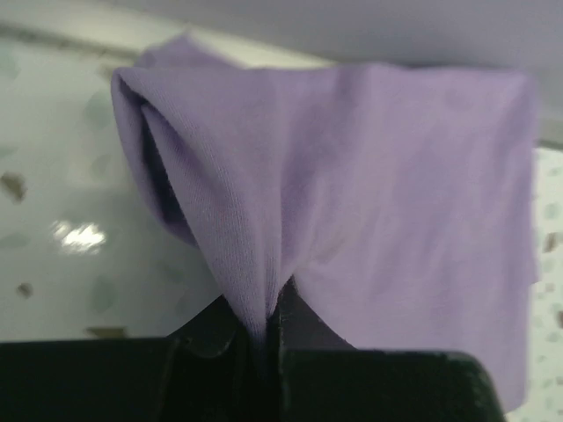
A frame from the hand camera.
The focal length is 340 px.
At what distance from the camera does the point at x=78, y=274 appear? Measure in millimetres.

146 millimetres

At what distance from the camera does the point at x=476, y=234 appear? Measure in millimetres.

239 millimetres

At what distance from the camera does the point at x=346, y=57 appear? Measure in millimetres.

197 millimetres

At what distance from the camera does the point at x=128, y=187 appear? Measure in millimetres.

155 millimetres

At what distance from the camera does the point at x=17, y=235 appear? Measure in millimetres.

138 millimetres

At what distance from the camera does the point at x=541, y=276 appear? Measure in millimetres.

282 millimetres

